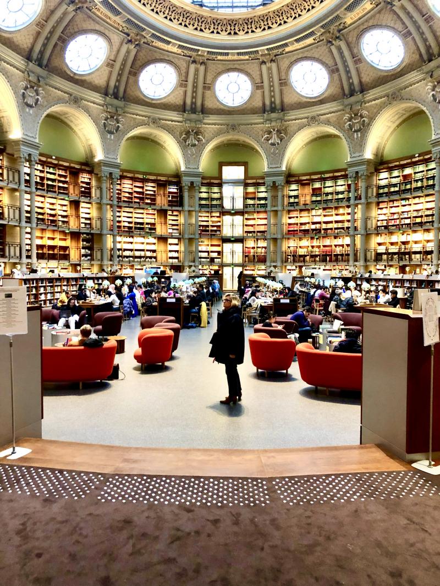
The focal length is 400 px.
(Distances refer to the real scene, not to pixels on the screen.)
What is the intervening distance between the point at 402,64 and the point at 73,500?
22.4 meters

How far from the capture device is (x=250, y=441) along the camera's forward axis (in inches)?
158

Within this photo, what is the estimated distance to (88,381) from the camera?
5930 mm

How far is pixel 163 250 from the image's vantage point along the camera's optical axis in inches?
960

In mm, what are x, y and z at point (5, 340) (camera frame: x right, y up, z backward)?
(-1616, -358, -2975)

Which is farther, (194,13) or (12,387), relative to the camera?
(194,13)

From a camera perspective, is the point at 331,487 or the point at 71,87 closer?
the point at 331,487

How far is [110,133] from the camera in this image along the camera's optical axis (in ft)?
71.1

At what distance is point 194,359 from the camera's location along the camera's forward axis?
802 centimetres

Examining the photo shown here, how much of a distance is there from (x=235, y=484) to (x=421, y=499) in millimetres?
1040

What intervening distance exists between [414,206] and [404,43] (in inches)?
290

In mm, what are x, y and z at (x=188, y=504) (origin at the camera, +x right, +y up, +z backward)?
(-168, -1143, -2137)

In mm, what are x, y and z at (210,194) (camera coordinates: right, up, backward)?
(-615, 6272, -25266)

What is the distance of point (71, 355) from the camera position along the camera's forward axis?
5.73m

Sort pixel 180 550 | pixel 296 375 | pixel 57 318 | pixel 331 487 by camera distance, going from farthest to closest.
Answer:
pixel 57 318, pixel 296 375, pixel 331 487, pixel 180 550

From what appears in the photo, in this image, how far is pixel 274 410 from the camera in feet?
16.4

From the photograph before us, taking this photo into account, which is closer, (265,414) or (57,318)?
(265,414)

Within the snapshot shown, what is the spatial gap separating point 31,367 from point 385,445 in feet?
9.37

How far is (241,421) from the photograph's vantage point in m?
4.61

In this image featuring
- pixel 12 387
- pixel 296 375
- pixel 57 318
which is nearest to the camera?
pixel 12 387

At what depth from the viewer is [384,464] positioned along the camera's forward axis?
266cm

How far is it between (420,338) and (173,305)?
10058 mm

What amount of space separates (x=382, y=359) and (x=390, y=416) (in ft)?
1.38
